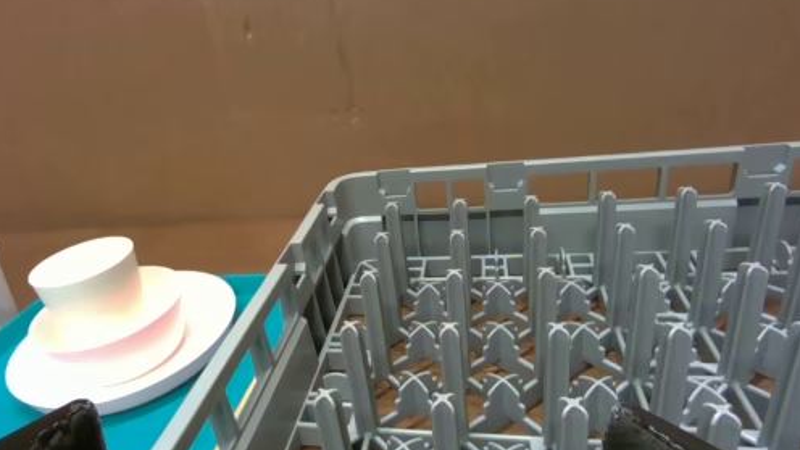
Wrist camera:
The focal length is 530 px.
If I slice the image with a vertical cut through the gripper, which piece, right or left, would contain the small white cup near (84, 279)?
left

Which half of the frame is the worse place to drop a tool that must not touch the part of the grey dish rack near (704, 337), right or left?
right

